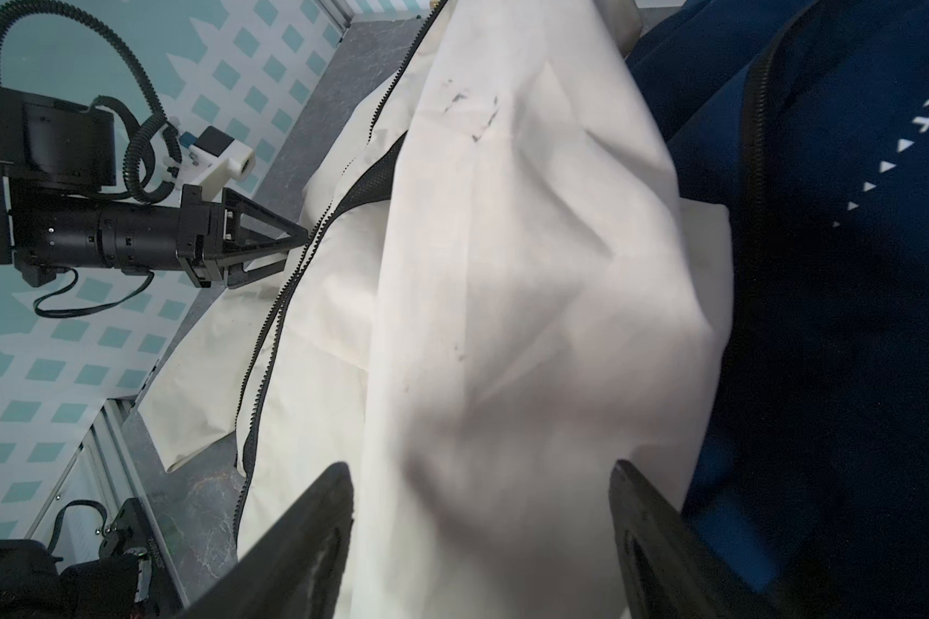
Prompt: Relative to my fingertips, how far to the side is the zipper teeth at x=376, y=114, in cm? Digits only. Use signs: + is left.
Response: 11.7

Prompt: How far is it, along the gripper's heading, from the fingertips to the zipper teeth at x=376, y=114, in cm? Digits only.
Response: 36.2

